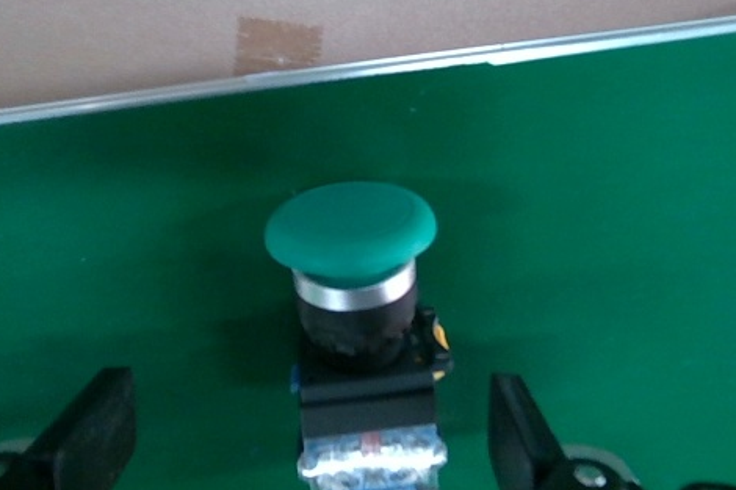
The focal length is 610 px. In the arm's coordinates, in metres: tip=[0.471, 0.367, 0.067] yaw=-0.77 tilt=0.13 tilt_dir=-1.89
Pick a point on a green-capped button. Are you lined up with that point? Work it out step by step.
Green-capped button: pixel (342, 234)
Going straight down, the gripper lands at: (317, 387)
Offset right in the picture ≈ 0.006 m
Offset up in the picture ≈ 0.048 m
Picture right, in the arm's axes = (cos(yaw), sin(yaw)) = (cos(-0.77), sin(-0.77)) = (0.718, -0.696)
Picture up, in the arm's axes = (-sin(yaw), cos(yaw)) = (0.696, 0.718)
Move = offset right × picture right + offset up × picture up = 0.006 × (0.718, -0.696) + 0.048 × (0.696, 0.718) = (0.038, 0.030) m
Target = tip + move = (0.471, 0.367) + (0.038, 0.030) = (0.509, 0.397) m
Length of the move = √(0.038² + 0.030²) = 0.048 m
Lined up (within 0.02 m)? 0.048 ≥ 0.02, so no
